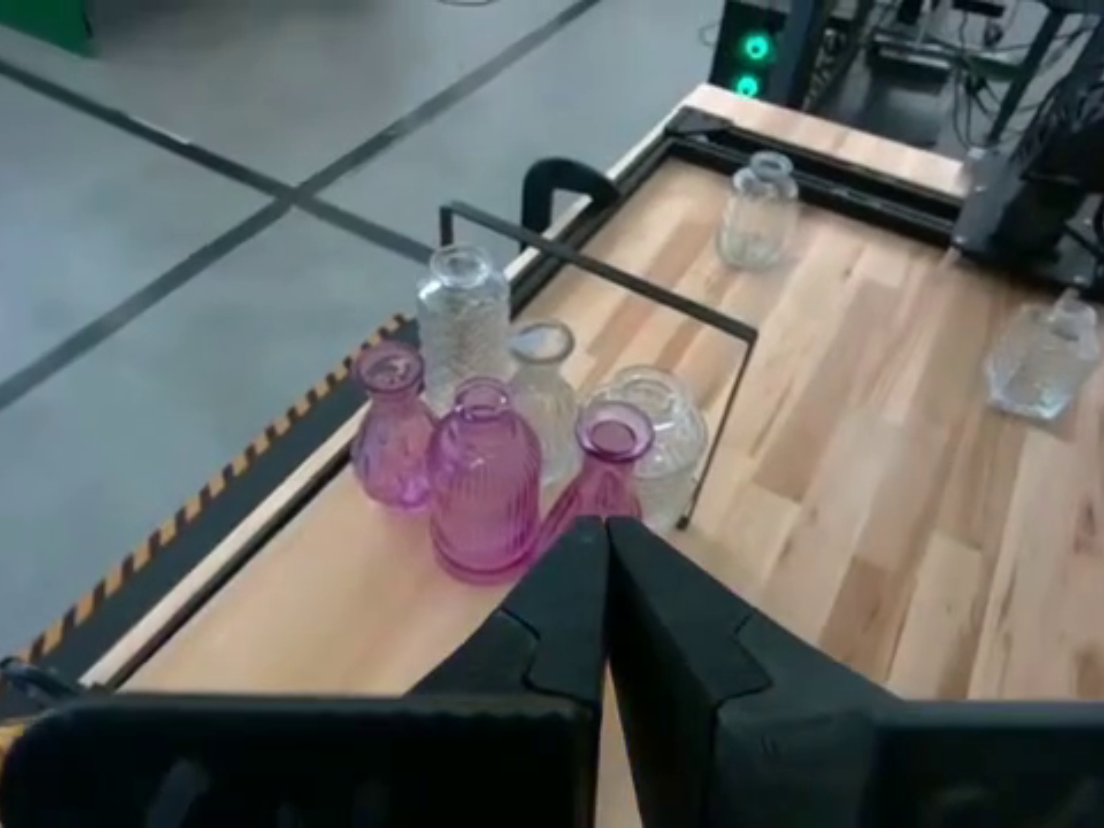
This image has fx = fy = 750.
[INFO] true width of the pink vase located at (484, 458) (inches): 2.2
